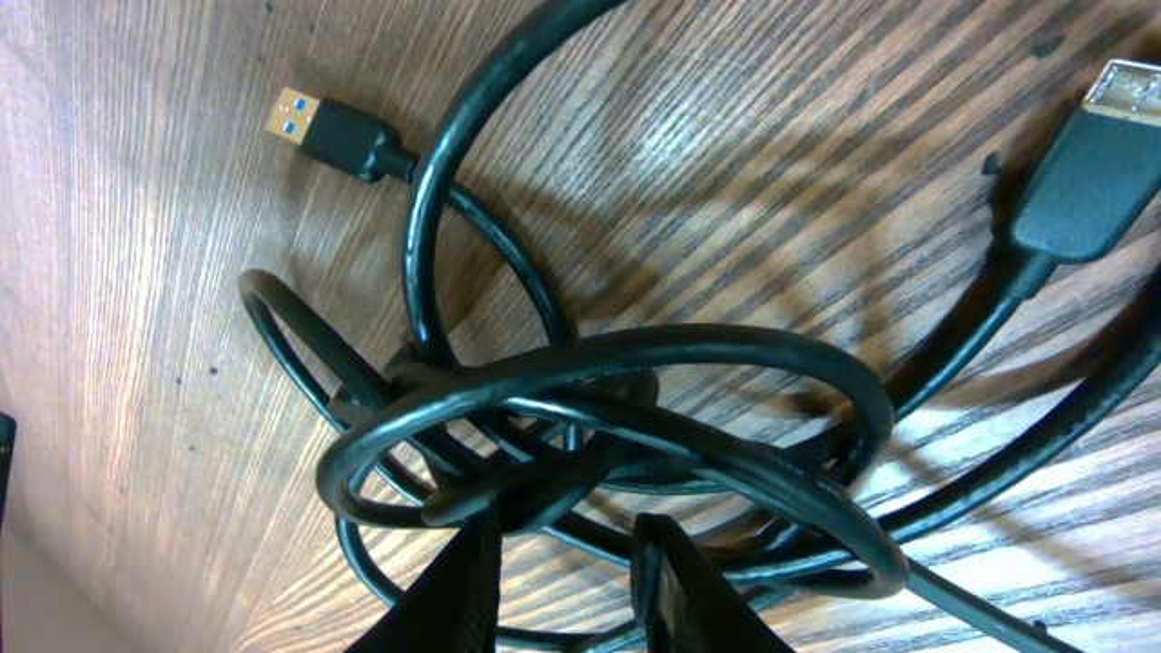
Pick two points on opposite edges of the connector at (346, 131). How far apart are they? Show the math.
Physical span ~ 1.5 cm
Edge pixels: (332, 166), (356, 109)
Span in pixels = sqrt((356 - 332)**2 + (166 - 109)**2) = 62 px
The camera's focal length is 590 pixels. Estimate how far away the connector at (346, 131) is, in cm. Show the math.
Distance from the camera = focal length * physical span / span in pixels = 590 * 1.5 / 62 = 14.3 cm
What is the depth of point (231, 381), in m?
0.238
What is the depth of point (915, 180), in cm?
9.7
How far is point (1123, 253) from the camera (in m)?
0.089
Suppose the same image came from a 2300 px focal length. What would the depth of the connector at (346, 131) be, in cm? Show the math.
Distance from the camera = focal length * physical span / span in pixels = 2300 * 1.5 / 62 = 55.6 cm
